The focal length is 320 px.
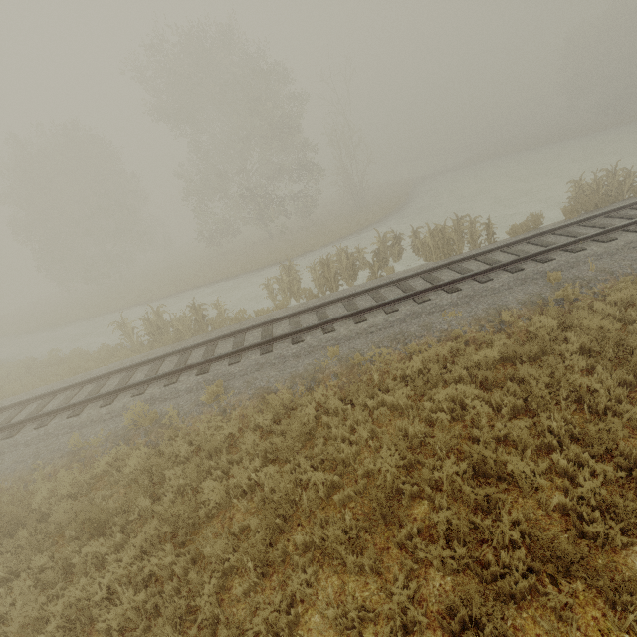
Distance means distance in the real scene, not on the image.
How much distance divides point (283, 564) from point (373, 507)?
157 cm

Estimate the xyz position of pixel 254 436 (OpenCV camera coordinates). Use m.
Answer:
(-1.34, 2.47, 6.66)

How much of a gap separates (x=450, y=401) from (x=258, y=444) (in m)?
4.25

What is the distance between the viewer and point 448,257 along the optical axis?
14047mm

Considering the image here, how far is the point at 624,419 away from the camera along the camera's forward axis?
4.66m

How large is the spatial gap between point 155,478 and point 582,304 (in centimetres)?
1047

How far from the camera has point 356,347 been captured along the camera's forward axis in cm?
860

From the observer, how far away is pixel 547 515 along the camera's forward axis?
14.3ft

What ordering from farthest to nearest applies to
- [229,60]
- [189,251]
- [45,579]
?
1. [189,251]
2. [229,60]
3. [45,579]

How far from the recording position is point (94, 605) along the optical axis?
4773 mm

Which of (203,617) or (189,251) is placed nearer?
(203,617)

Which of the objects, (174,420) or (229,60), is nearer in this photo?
(174,420)

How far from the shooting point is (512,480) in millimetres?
4875

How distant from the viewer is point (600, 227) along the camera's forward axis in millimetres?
10656

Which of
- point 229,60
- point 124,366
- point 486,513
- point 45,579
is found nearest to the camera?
point 486,513

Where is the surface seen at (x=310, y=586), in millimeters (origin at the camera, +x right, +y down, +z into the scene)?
(-116, 3668, 4355)

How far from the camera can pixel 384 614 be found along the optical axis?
3.66 m

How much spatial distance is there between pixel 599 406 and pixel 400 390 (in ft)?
10.7

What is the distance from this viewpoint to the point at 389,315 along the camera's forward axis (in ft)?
30.9

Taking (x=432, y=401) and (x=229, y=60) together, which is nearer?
(x=432, y=401)
